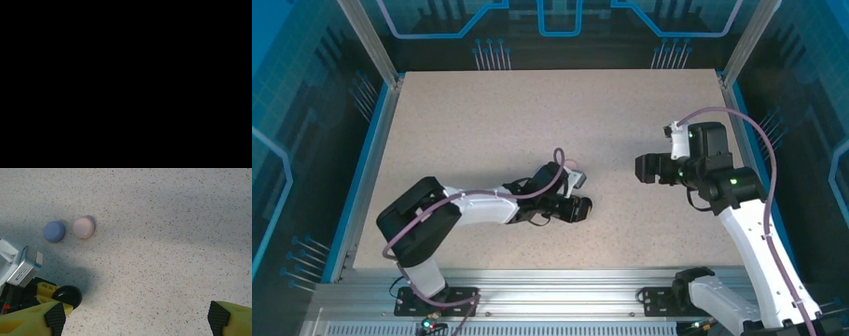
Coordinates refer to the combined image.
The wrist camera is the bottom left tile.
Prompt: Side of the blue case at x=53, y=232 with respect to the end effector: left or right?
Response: left

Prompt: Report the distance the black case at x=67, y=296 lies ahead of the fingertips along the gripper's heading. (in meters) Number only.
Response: 0.141

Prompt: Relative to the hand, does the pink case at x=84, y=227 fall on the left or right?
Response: left

